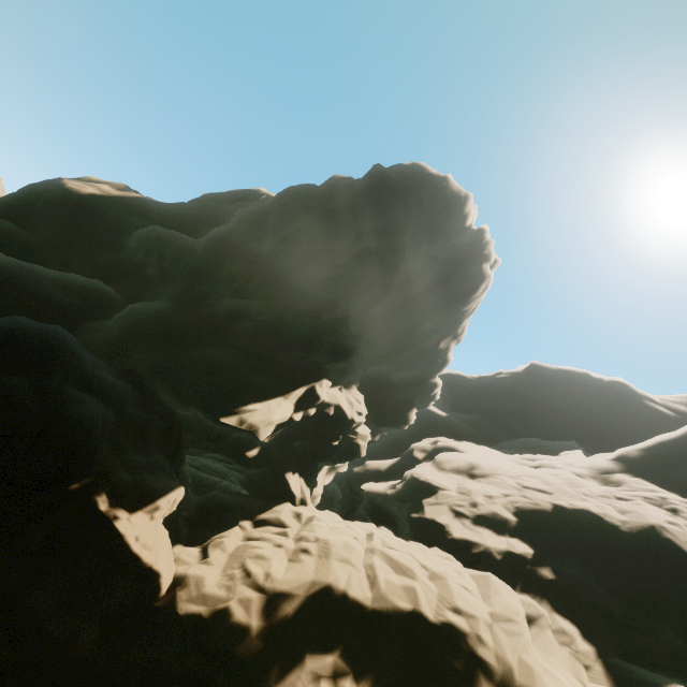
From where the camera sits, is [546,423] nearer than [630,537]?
No

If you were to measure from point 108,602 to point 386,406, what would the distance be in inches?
968

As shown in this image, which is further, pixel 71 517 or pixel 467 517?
pixel 467 517

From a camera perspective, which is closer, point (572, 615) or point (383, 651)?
point (383, 651)

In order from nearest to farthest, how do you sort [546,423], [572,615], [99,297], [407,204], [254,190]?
[572,615] → [99,297] → [407,204] → [254,190] → [546,423]

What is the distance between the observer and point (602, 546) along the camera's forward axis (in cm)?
1600

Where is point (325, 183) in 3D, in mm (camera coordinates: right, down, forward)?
(-1336, -12103, 25906)

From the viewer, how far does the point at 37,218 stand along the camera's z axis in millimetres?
28297

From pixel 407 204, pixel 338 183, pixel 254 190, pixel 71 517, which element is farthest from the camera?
pixel 254 190

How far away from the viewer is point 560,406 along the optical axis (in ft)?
150

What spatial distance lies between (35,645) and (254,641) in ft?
18.6

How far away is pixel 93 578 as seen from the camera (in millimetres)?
9836

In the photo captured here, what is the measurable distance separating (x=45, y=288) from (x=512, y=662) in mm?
22542

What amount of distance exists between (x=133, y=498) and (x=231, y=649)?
4987 mm

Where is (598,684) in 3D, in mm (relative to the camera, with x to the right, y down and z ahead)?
(8077, 10798, 10883)

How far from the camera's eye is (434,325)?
96.1ft

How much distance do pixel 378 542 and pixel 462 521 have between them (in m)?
5.35

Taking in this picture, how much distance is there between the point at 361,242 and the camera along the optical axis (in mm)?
21703

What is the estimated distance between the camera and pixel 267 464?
15.9m

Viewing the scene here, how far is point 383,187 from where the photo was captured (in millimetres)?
21703

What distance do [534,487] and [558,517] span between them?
2.15 metres

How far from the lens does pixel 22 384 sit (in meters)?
8.79

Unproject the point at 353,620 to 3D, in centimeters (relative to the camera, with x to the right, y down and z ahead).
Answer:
(31, 850, 1052)
